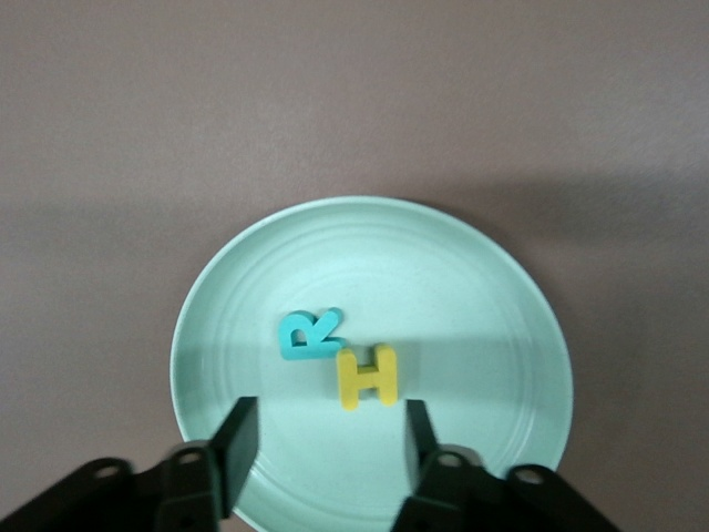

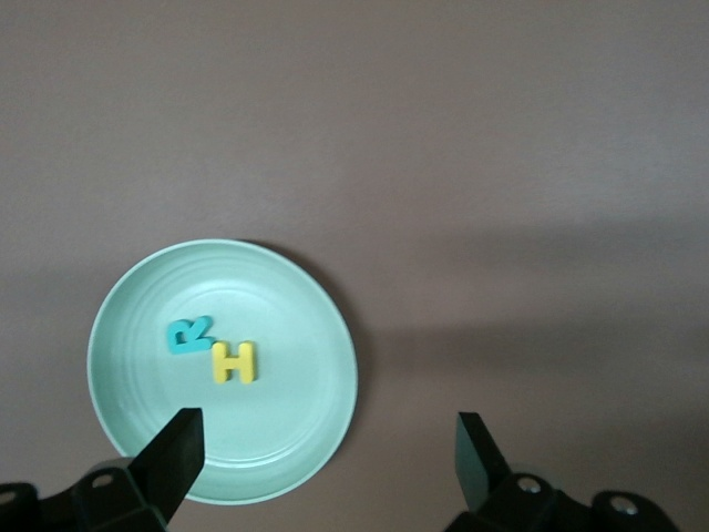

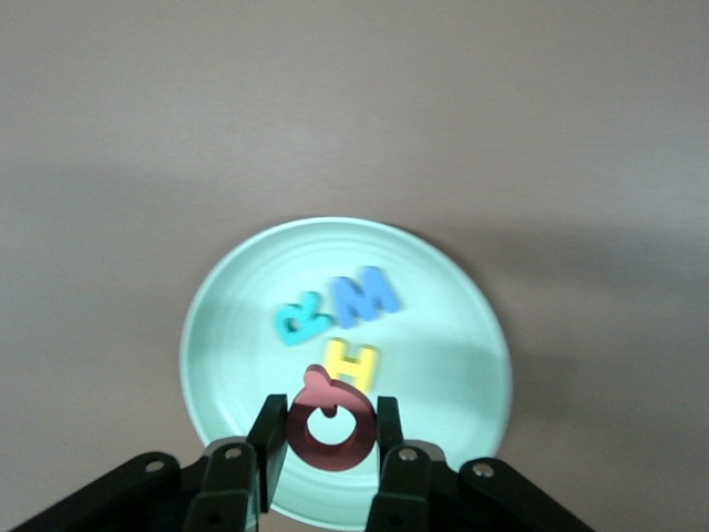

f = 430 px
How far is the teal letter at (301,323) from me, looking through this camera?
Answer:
273 millimeters
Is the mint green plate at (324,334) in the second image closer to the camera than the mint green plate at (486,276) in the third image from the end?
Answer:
nope
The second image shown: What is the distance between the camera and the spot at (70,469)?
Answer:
354 millimeters
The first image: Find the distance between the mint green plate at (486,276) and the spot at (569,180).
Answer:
62 millimeters
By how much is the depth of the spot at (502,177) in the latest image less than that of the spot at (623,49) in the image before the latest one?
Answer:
46 millimeters
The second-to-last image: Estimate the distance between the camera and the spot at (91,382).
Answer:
313 millimeters
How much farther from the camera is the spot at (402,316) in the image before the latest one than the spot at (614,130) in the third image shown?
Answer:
87 millimeters
